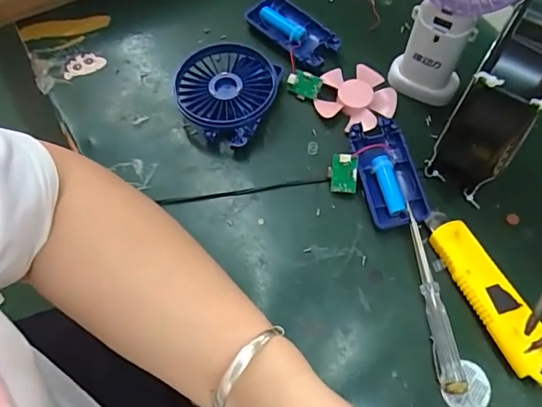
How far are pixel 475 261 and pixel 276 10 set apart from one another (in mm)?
296

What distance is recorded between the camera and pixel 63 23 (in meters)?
0.471

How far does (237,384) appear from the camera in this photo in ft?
0.928

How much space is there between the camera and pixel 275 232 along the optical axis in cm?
38.2

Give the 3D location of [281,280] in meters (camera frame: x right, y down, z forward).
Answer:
(0.008, 0.058, 0.362)

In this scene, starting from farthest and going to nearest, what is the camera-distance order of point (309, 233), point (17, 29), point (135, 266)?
point (17, 29) > point (309, 233) > point (135, 266)

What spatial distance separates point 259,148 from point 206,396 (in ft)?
0.689

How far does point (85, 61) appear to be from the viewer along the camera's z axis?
44.7cm

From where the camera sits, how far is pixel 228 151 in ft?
1.362

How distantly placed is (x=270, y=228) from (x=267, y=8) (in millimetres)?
220

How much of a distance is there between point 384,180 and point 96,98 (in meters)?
0.265

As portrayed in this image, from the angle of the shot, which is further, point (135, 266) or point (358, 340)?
point (358, 340)

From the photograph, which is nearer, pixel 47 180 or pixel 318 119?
pixel 47 180

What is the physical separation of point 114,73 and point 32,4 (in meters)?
0.108

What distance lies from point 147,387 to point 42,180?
25.9 cm

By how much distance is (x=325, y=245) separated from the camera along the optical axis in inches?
14.78

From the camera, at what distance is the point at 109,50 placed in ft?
1.486

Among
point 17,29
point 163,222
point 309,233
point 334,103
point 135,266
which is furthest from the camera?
point 17,29

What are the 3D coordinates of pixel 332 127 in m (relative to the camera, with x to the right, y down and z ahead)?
(0.054, -0.067, 0.425)

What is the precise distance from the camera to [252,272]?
366 millimetres

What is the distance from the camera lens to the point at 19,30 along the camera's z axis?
0.468m

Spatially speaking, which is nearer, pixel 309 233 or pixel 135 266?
pixel 135 266

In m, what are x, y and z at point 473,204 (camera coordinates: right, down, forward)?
(0.165, 0.001, 0.386)
